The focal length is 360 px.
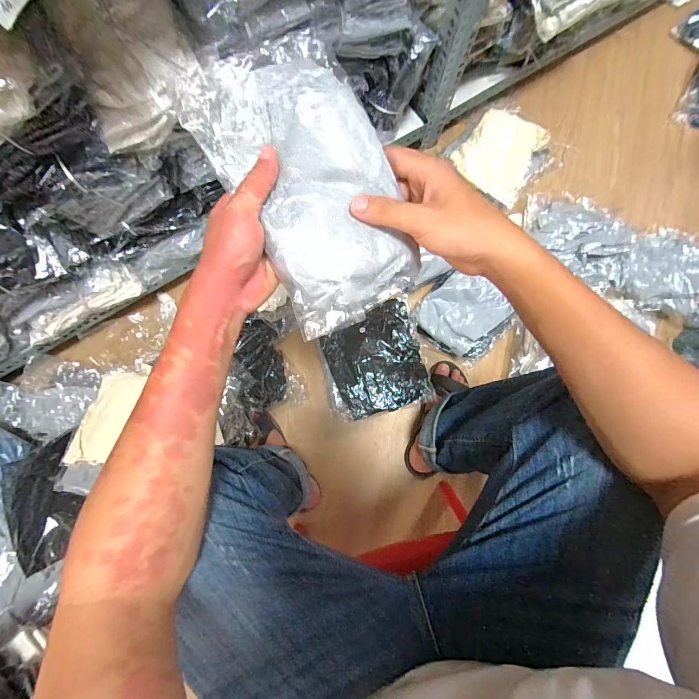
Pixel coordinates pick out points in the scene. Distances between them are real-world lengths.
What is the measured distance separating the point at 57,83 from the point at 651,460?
0.767m

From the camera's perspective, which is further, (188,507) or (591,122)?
(591,122)

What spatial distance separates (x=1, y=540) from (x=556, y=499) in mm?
939

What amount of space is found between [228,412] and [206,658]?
0.496 m

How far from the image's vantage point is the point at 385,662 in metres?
0.333

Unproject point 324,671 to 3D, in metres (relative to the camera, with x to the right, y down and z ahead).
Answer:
(-0.024, 0.304, 0.320)

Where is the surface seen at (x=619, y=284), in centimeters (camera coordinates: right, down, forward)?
(61.3, -14.5, 84.7)

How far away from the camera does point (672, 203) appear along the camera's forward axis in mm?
967

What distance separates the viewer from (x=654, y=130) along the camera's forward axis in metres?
0.986

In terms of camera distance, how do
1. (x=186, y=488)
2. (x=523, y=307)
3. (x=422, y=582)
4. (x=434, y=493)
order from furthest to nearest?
(x=434, y=493) > (x=422, y=582) > (x=523, y=307) > (x=186, y=488)

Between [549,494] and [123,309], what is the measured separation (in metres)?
0.865

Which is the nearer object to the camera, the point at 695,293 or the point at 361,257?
the point at 361,257

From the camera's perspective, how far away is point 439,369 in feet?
2.746

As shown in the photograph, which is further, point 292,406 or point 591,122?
point 591,122

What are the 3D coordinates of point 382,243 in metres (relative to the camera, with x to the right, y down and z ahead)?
(0.028, -0.092, 0.322)

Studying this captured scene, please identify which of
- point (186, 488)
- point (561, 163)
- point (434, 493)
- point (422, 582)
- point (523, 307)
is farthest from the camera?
point (561, 163)

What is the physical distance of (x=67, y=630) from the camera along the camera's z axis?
8.59 inches

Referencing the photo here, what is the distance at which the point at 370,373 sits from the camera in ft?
2.498

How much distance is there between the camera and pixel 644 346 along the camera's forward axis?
282 millimetres

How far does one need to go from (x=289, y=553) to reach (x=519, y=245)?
1.161 feet

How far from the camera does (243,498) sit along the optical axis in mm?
365

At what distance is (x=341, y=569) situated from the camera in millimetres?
367

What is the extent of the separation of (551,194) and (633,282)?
10.97 inches
